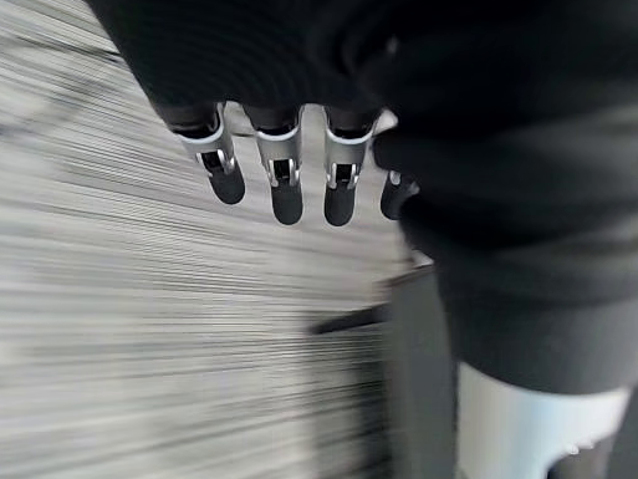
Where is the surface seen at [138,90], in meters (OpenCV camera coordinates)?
(-0.319, -0.261, 0.715)

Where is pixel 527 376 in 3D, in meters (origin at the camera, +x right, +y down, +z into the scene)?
(0.034, 0.023, 0.062)

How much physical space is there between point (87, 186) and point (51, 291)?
0.172 meters

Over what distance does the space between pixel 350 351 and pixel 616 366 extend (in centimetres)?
81.5

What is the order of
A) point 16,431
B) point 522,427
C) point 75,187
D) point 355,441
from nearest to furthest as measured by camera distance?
point 522,427 → point 16,431 → point 75,187 → point 355,441

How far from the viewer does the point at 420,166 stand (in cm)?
6.1

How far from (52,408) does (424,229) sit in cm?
60.8

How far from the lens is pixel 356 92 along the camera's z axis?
0.072m

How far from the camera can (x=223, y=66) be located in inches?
2.77

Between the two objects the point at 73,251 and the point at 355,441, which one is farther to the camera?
the point at 355,441

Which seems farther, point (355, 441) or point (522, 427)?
point (355, 441)

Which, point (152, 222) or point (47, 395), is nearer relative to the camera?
point (47, 395)

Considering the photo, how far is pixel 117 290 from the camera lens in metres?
0.587

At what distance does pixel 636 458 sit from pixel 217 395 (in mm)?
566

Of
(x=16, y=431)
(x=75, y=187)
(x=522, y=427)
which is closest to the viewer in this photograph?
(x=522, y=427)

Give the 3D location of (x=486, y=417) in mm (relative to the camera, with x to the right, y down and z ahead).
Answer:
(32, 34, 70)

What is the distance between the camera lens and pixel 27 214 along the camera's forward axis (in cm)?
54.8

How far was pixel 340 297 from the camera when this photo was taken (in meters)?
0.867

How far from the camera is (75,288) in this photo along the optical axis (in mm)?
553

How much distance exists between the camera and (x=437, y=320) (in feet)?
1.980

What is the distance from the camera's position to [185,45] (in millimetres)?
69

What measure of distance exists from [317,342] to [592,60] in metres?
0.786

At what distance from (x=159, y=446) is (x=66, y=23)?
0.696 m
